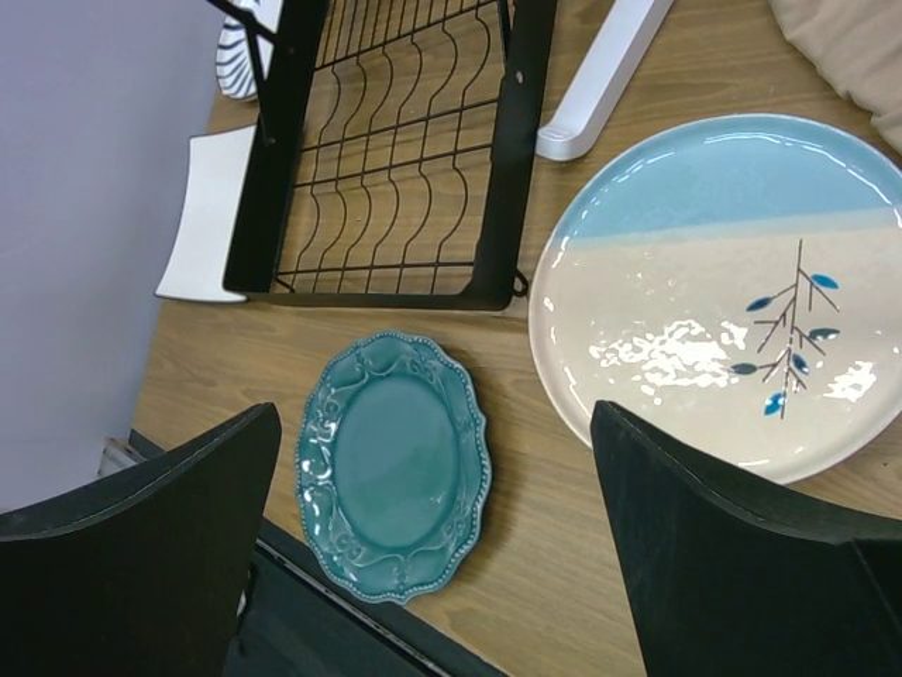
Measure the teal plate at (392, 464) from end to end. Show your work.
Actual span ≈ 19.7 cm
Edges: (393, 332), (393, 600)
Span in the image = 600 − 332 = 268 px
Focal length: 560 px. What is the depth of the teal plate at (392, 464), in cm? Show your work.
Depth = focal length × actual span ÷ span in the image = 560 × 19.7 ÷ 268 = 41.2 cm
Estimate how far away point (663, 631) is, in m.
0.097
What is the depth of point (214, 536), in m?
0.108
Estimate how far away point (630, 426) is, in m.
0.118
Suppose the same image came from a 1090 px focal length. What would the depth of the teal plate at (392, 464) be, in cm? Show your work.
Depth = focal length × actual span ÷ span in the image = 1090 × 19.7 ÷ 268 = 80.1 cm
